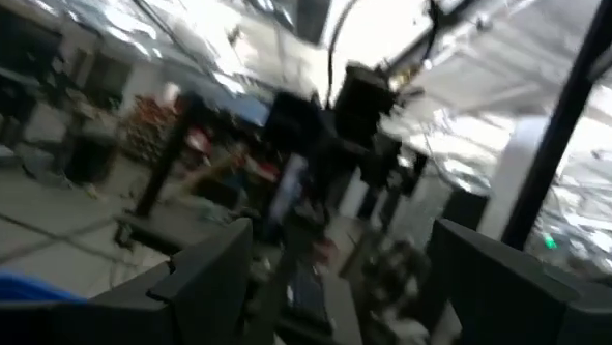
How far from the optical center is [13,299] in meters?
0.42

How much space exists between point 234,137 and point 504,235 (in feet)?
2.71

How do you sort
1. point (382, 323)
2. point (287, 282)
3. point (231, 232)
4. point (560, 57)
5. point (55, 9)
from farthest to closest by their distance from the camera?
point (55, 9) > point (560, 57) > point (382, 323) > point (287, 282) > point (231, 232)

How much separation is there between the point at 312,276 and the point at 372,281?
818mm

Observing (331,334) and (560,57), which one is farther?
(560,57)

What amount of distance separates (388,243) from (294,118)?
5.683 ft

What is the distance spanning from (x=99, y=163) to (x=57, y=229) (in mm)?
1415

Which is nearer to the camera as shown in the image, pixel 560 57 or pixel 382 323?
pixel 382 323

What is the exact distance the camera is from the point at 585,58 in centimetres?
60.1

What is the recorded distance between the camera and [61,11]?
443.1 centimetres

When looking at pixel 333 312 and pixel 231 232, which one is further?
pixel 333 312

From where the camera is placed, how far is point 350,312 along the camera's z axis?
1.10m

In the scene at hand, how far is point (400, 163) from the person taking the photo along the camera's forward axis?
0.37 m

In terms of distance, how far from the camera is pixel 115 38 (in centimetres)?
464.8

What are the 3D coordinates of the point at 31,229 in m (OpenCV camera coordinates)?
(-2.099, 0.436, 2.585)

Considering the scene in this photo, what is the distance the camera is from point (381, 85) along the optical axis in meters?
0.38

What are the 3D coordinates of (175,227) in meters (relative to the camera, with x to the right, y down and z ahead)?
(-0.385, 0.162, 0.997)

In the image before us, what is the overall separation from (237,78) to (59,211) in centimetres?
285.0

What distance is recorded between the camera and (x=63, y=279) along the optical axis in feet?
7.10

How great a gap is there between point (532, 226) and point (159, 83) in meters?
5.12

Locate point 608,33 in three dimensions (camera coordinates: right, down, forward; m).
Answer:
(0.553, -0.254, 0.595)

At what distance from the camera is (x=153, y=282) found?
0.07 m

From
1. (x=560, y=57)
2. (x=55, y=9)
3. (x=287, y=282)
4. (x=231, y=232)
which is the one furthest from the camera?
(x=55, y=9)
